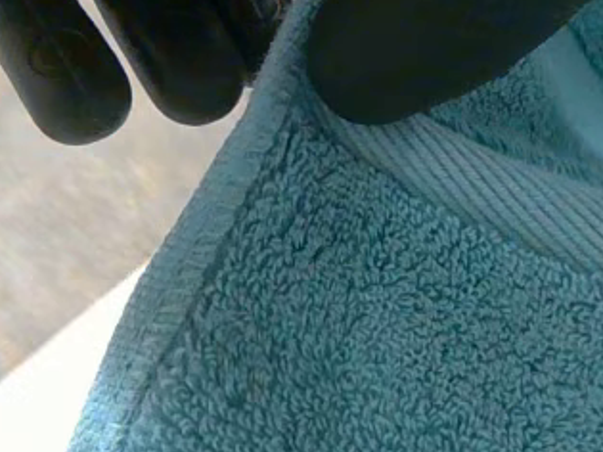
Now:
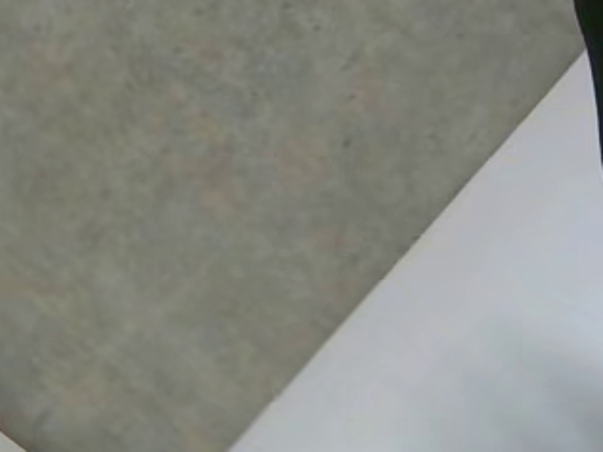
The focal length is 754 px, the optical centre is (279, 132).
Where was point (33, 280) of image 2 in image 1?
out of view
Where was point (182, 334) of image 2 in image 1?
[4, 239]
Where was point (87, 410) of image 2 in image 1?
out of view
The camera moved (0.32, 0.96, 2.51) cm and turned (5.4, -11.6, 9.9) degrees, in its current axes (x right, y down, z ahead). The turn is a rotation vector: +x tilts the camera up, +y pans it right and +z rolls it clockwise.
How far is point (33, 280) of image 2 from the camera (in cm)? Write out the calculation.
Same point in image 1: out of view, so can't triangulate
Depth by eye: about 60.3 cm
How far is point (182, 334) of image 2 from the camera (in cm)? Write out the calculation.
Same point in image 1: (4, 239)
Lens distortion: small
With the camera's turn undone = (4, 239) rotated by (-5.4, 11.6, -9.9) degrees = (190, 337)
Parallax in x = 190 - 182 = 8 px, too small to triangulate
Depth by eye: about 62.1 cm
